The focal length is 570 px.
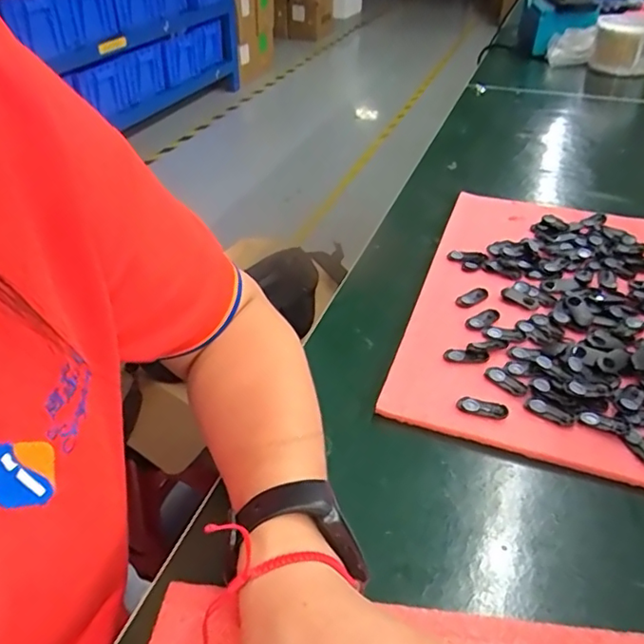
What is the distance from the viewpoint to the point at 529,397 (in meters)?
0.373

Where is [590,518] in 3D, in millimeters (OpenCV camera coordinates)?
(148, 108, 312)

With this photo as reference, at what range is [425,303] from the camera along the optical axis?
17.93 inches

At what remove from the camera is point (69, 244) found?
235 mm

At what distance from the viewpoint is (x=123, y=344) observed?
0.284 m

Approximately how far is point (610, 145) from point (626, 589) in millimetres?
851

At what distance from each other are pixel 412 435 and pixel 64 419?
215 millimetres

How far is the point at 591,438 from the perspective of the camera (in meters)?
0.345

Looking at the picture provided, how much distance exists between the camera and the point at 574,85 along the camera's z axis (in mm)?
1021

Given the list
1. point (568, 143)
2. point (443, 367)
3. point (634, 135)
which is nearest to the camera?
point (443, 367)

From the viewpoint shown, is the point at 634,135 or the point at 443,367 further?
the point at 634,135

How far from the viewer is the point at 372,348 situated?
430 millimetres

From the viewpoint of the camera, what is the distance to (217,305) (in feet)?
1.081

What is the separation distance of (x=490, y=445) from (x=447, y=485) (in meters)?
0.042

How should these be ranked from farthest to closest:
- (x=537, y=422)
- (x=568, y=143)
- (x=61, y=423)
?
1. (x=568, y=143)
2. (x=537, y=422)
3. (x=61, y=423)

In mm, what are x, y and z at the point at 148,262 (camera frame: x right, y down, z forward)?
(-86, -29, 281)

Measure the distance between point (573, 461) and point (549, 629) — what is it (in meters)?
0.108

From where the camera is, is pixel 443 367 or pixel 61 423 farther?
pixel 443 367

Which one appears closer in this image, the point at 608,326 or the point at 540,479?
the point at 540,479

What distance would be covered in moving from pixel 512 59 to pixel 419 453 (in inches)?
40.28

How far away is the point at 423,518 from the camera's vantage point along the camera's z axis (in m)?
0.313

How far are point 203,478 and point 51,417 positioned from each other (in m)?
0.549

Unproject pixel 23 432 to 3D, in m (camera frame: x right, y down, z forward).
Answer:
(-0.111, 0.041, 0.210)
